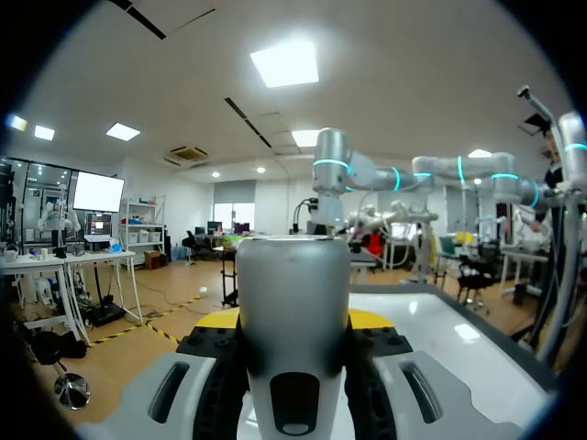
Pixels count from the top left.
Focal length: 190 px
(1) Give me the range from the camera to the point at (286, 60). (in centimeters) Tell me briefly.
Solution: Its depth is about 133 centimeters.
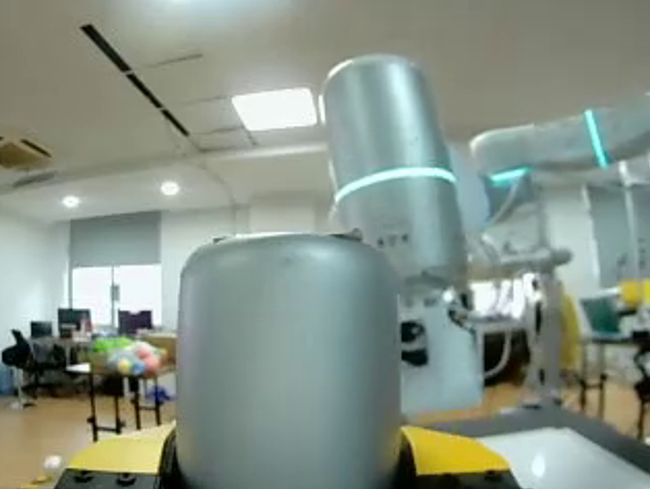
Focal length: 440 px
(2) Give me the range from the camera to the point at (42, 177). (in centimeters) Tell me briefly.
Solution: Its depth is about 409 centimeters.
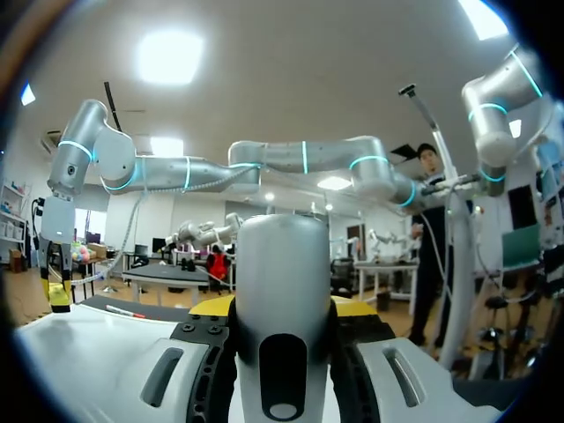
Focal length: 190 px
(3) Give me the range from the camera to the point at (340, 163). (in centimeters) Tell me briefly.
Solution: Its depth is about 53 centimeters.
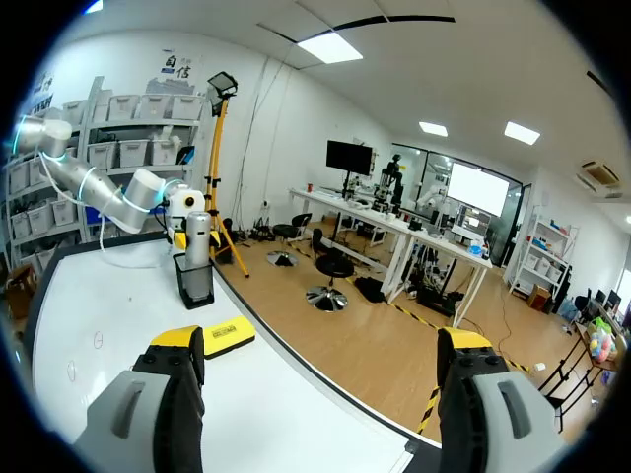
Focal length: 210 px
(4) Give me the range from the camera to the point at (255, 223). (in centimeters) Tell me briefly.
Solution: Its depth is about 297 centimeters.
